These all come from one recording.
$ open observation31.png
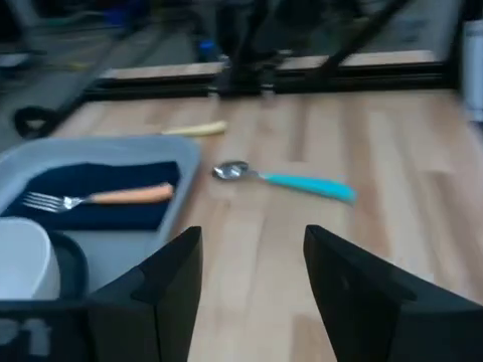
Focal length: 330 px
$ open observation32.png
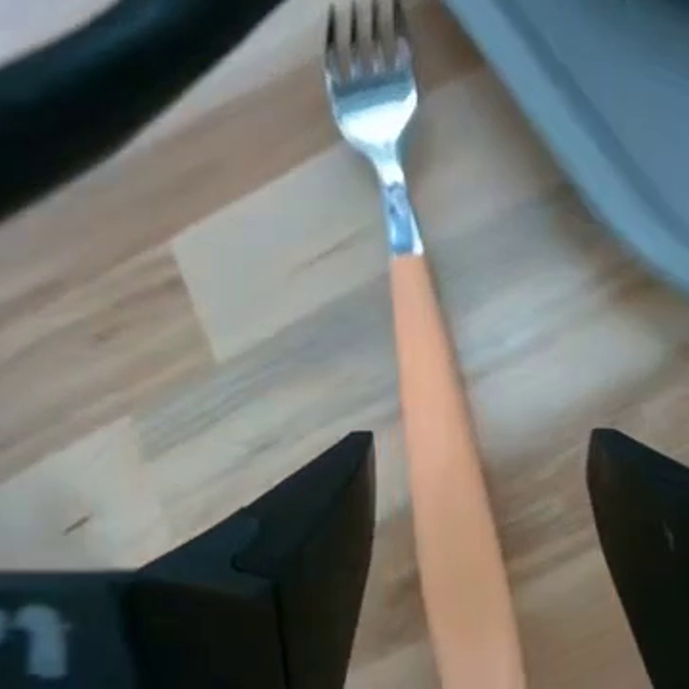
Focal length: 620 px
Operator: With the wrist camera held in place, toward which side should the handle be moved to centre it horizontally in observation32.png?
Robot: left
